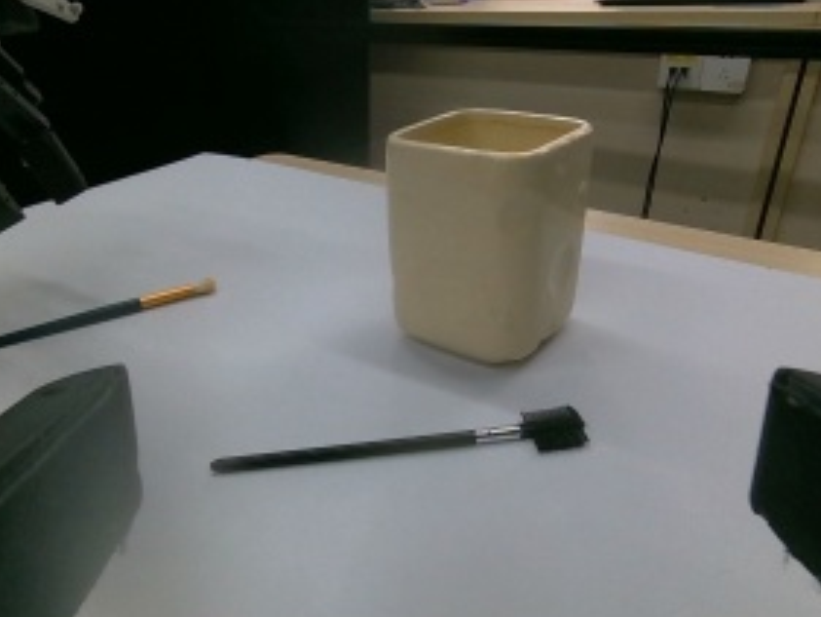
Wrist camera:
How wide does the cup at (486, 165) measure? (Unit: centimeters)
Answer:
around 9.6 centimeters
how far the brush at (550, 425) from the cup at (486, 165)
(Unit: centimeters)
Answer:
around 11.6 centimeters
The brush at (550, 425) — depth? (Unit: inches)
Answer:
around 11.0 inches
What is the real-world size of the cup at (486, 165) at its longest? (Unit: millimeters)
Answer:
around 137 millimeters
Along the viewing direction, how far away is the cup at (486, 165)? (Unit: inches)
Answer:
around 10.7 inches
